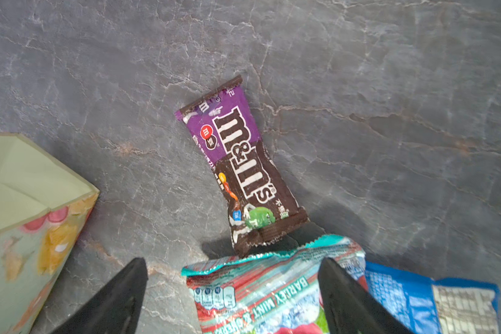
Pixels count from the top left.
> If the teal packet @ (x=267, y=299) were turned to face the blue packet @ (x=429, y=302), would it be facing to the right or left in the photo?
right
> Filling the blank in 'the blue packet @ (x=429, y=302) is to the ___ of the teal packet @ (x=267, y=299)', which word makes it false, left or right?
left
